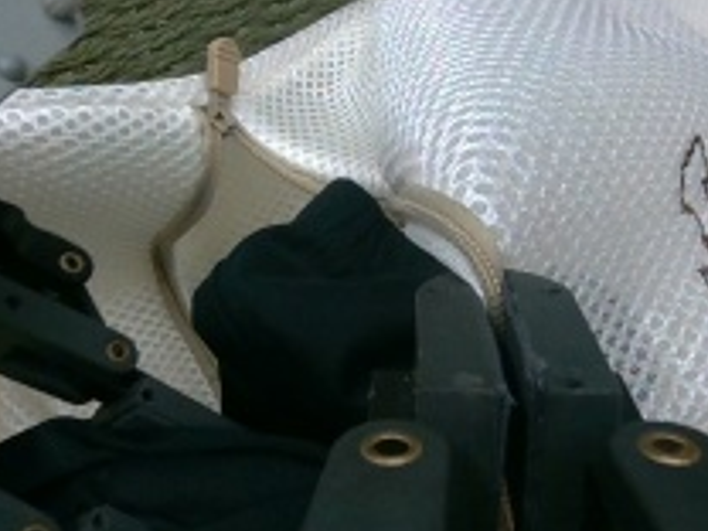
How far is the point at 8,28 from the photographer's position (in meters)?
0.109

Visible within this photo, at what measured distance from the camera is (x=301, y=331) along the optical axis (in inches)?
5.48

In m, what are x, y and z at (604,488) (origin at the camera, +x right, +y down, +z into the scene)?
(0.024, 0.021, 0.068)

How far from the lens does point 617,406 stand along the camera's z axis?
7.5 cm

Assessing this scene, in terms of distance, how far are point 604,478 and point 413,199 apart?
0.091 metres

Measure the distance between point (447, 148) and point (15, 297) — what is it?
90mm

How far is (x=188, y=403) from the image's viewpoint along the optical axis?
16.1 cm

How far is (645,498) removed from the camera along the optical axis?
0.061 meters

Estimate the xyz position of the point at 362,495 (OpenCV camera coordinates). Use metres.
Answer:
(0.001, 0.020, 0.064)

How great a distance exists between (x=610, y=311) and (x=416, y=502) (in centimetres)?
10.6

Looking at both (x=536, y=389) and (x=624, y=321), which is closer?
(x=536, y=389)

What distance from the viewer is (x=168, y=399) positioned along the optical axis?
16.0 centimetres

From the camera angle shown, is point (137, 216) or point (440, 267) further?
point (137, 216)

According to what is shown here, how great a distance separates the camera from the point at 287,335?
0.463 ft

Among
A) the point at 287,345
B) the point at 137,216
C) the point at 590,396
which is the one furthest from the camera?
the point at 137,216

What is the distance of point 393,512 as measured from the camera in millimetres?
62

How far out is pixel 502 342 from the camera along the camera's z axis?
0.100 metres

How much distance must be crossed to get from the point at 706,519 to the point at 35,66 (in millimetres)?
103

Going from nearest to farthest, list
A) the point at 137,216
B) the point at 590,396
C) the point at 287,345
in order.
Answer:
1. the point at 590,396
2. the point at 287,345
3. the point at 137,216

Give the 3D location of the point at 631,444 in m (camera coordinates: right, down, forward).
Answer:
(0.027, 0.017, 0.069)

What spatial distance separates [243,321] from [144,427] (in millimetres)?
29

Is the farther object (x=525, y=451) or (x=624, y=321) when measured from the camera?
(x=624, y=321)
